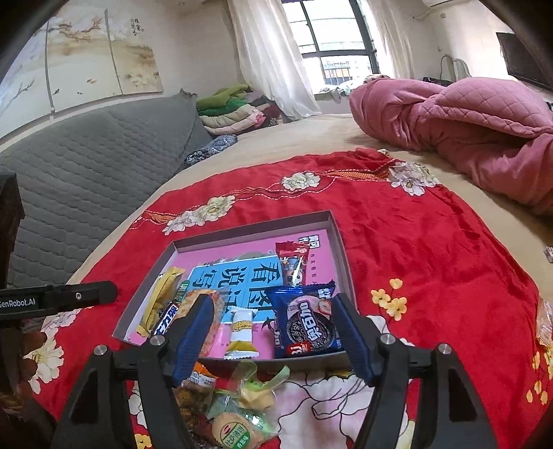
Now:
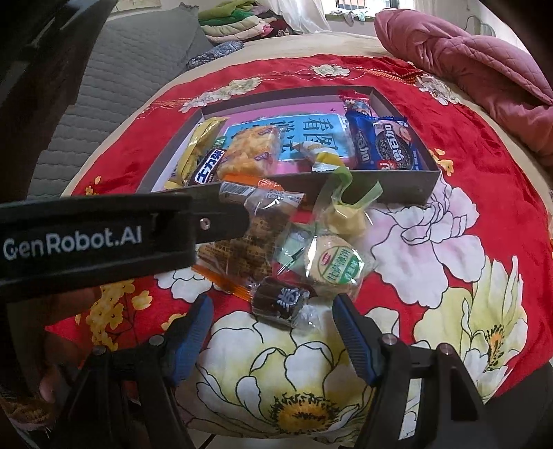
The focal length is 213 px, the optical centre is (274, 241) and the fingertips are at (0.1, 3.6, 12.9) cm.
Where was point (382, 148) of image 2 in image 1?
[294, 331]
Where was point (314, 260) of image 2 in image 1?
[218, 428]
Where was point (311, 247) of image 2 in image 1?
[218, 418]
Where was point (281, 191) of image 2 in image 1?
[200, 373]
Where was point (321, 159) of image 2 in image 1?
[234, 346]
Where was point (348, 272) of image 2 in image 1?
[240, 442]
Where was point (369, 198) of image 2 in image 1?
[276, 381]
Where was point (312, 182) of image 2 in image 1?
[226, 366]
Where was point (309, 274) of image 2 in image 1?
[214, 437]
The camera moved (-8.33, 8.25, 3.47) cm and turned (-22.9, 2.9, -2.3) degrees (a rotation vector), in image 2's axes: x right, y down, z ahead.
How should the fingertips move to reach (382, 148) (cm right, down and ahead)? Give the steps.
Same point in image 1: (294, 331)
Lens distortion: too large to triangulate
Estimated depth ≈ 14.7 cm
Right of the camera ≈ 8.9 cm
Down from the camera ≈ -7.7 cm
Offset = (right, down, depth) - fingertips = (8.9, -7.7, 14.7) - (0.1, 3.6, 12.9) = (8.8, -11.3, 1.8) cm
Between the fingers? no
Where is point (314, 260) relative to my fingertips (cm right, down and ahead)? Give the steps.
Same point in image 1: (218, 428)
Lens distortion: too large to triangulate
Estimated depth ≈ 13.3 cm
Right of the camera = (x - centre x) * depth / focal length = (314 - 274) * 13.3 / 213 = 2.5 cm
Down from the camera = (y - centre y) * depth / focal length = (260 - 241) * 13.3 / 213 = 1.2 cm
Offset = (right, down, depth) - fingertips = (2.5, 1.2, 13.3) - (0.1, 3.6, 12.9) = (2.4, -2.4, 0.4) cm
Between the fingers? no
